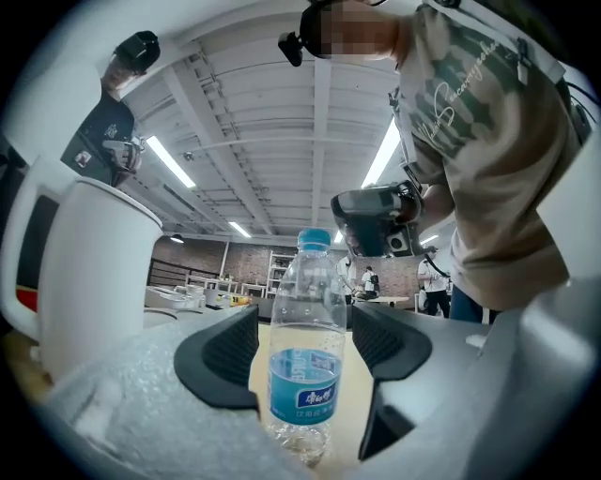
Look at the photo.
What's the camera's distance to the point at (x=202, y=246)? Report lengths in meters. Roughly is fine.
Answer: About 5.21 m
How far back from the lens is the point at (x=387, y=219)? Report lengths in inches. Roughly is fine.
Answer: About 8 in
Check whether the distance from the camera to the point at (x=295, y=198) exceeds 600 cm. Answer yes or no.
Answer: No
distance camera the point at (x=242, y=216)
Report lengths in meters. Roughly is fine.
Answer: About 4.70 m
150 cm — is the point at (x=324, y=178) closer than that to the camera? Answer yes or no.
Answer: No
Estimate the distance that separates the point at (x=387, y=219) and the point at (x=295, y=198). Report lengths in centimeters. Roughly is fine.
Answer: About 346 cm
